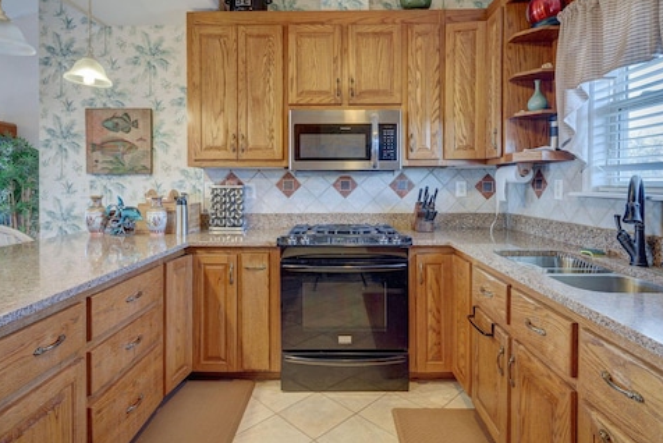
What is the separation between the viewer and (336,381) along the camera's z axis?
2.26 metres

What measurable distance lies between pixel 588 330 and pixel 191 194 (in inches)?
103

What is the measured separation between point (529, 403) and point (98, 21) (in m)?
3.52

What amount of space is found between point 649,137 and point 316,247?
66.3 inches

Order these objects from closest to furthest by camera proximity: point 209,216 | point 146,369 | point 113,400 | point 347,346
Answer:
point 113,400 → point 146,369 → point 347,346 → point 209,216

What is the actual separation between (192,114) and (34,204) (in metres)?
2.74

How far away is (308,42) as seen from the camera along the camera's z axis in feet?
7.96

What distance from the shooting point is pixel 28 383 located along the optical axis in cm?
110

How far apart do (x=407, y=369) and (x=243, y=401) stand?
0.96 m

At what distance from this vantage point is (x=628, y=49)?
134 cm

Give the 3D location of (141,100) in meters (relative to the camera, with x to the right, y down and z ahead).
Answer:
(-1.44, -0.93, 2.83)

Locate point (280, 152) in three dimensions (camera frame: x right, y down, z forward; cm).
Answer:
(-34, -47, 251)

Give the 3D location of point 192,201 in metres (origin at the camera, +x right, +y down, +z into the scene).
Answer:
(-1.05, -0.16, 2.88)

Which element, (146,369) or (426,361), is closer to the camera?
(146,369)

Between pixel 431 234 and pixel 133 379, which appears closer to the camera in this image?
pixel 133 379

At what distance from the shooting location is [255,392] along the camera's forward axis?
230cm

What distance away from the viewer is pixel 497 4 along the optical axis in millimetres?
2187

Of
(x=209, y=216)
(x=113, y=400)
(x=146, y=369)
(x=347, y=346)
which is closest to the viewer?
(x=113, y=400)

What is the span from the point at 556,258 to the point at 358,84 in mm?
1562

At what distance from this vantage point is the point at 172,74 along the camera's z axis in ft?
9.22

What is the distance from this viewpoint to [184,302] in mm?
2221

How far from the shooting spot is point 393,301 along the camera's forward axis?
2220mm

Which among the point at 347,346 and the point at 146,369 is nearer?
the point at 146,369
